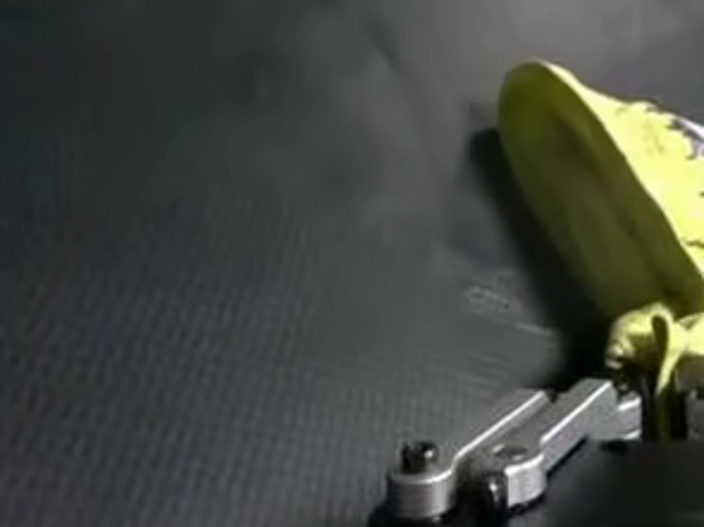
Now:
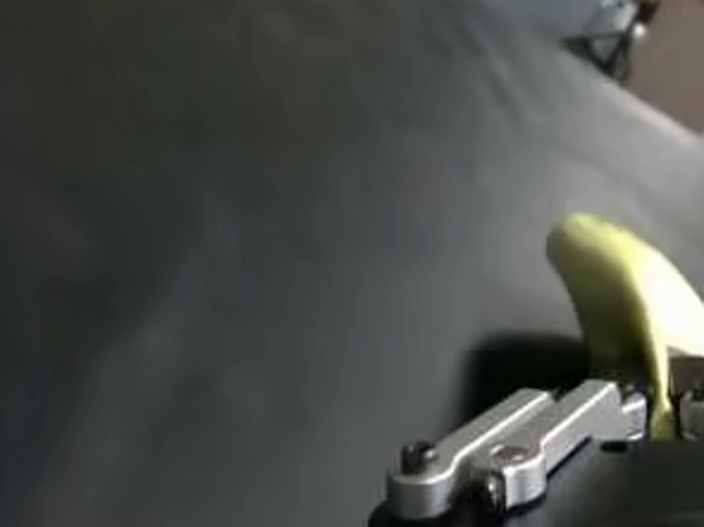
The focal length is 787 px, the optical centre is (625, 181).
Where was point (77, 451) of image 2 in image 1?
[395, 383]
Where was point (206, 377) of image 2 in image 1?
[459, 282]
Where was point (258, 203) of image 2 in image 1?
[427, 54]
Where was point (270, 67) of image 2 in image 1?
out of view
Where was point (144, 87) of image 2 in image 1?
out of view
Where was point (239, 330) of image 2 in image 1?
[465, 221]
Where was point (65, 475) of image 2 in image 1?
[397, 410]
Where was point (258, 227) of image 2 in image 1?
[438, 87]
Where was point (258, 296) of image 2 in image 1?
[467, 177]
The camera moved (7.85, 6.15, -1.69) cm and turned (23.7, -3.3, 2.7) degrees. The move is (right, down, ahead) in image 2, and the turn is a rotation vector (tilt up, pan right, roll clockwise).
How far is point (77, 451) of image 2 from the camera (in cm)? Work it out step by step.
Match in image 1: (395, 383)
Lens distortion: too large to triangulate
Estimated depth ~ 16.8 cm
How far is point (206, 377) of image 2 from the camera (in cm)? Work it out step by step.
Match in image 1: (459, 282)
Lens distortion: small
With the camera's turn undone = (459, 282) rotated by (-23.7, 3.3, -2.7) degrees = (498, 659)
Shift in x = 498 - 206 = 292 px
Pixels from centre = 498 - 625 = -127 px
Depth = (focal length * move right - pixels from centre * move ahead) / shift = (787 * 7.85 - (-127) * (-1.69)) / 292 = (6177.95 - 214.63) / 292 = 5963.32 / 292 = 20.4 cm
